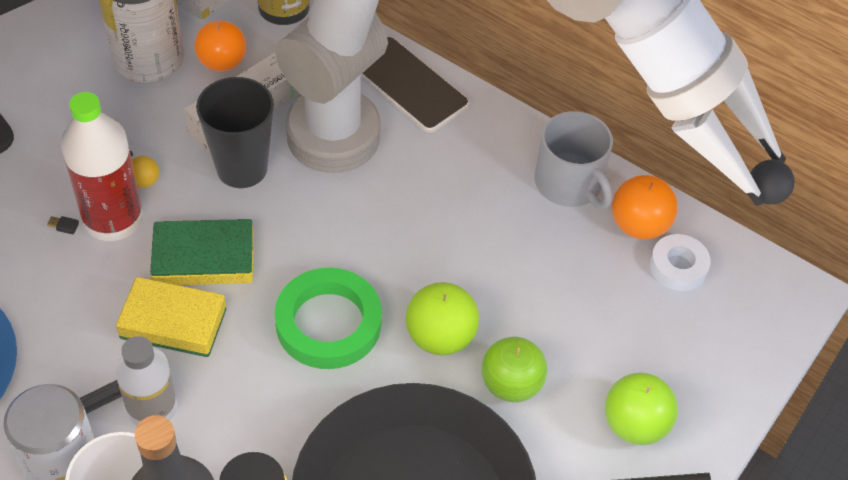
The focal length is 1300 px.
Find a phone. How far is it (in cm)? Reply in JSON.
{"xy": [414, 88], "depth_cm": 161.4}
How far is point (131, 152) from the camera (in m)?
1.54
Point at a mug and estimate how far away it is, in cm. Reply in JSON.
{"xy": [577, 147], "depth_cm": 155.9}
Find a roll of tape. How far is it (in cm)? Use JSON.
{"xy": [673, 273], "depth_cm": 145.4}
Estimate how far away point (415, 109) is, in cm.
159.4
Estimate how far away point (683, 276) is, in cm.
145.3
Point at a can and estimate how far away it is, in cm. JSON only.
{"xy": [46, 430], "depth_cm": 120.8}
